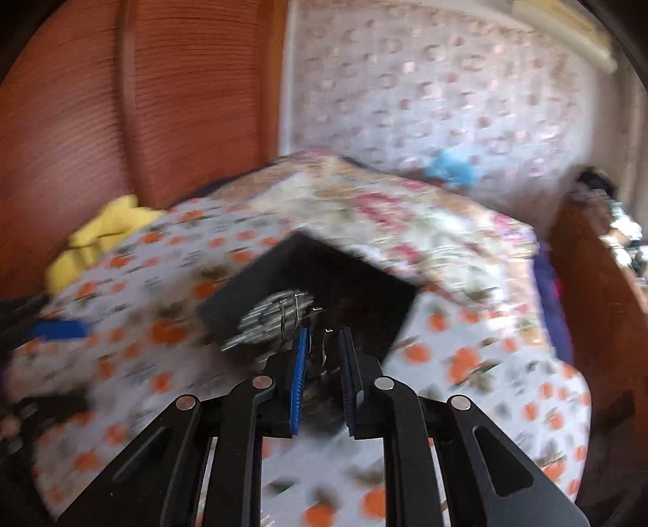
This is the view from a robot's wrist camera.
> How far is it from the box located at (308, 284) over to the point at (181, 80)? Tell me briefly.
Approximately 93.4 cm.
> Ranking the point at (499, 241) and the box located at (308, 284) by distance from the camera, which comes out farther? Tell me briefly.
The more distant is the point at (499, 241).
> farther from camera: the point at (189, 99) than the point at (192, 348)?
Yes.
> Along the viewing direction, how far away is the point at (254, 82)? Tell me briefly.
The point at (254, 82) sits about 90.1 cm away.
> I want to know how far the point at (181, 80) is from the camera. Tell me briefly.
Close to 59.0 cm.
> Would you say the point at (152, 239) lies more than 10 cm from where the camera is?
Yes.
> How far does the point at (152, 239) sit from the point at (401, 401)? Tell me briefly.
Around 37.4 cm, point to point.
